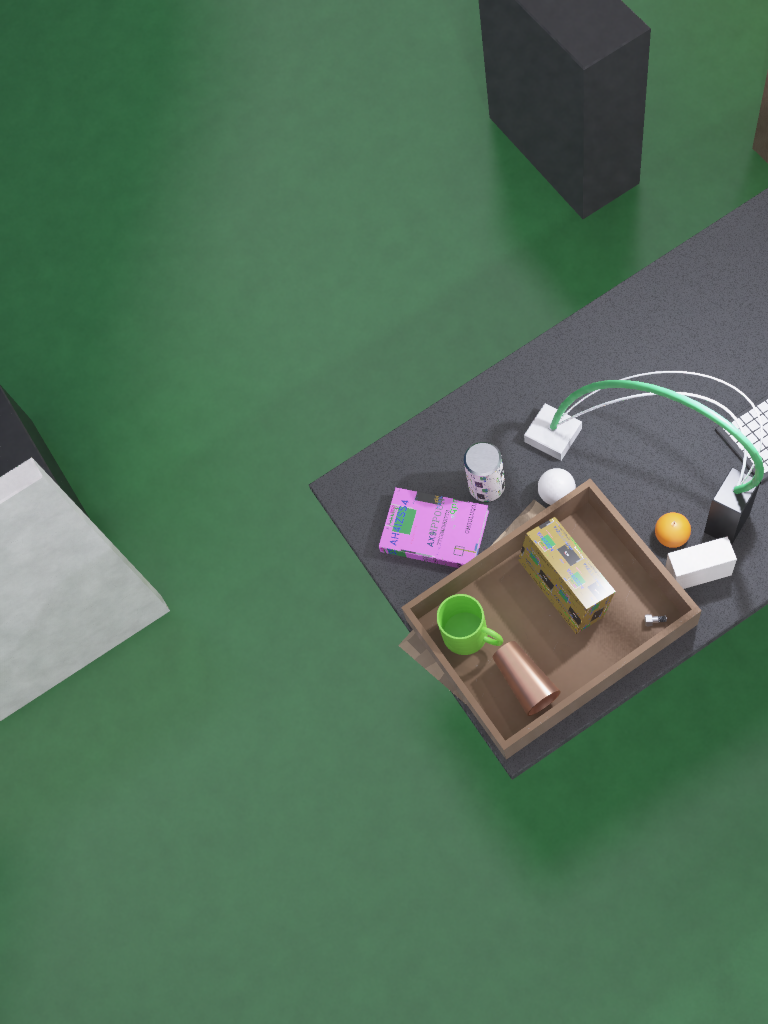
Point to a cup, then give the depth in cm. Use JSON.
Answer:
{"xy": [525, 678], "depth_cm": 206.5}

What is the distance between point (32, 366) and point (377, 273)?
1034 millimetres

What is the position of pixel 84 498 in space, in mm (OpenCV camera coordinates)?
(-822, -37, 3426)

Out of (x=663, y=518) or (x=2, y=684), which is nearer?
(x=663, y=518)

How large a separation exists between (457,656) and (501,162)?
1981 mm

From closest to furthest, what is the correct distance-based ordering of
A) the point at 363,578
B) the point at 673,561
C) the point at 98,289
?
the point at 673,561 < the point at 363,578 < the point at 98,289

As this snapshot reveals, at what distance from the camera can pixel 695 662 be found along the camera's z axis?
301.5 centimetres

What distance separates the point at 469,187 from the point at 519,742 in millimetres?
2080

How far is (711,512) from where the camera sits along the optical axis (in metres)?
2.10

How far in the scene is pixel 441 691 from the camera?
307.5 cm

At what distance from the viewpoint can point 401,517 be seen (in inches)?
88.69

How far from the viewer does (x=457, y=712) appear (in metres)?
3.05

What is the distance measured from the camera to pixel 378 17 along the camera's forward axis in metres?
3.94

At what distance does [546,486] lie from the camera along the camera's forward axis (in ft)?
7.21

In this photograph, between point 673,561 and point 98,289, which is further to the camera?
point 98,289

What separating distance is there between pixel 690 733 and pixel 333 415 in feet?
4.12

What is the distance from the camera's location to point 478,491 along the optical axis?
87.69 inches

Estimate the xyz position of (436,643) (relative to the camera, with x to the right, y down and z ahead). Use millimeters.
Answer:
(91, 229, 2176)

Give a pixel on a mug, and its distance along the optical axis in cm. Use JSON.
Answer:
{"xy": [464, 625], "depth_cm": 217.7}
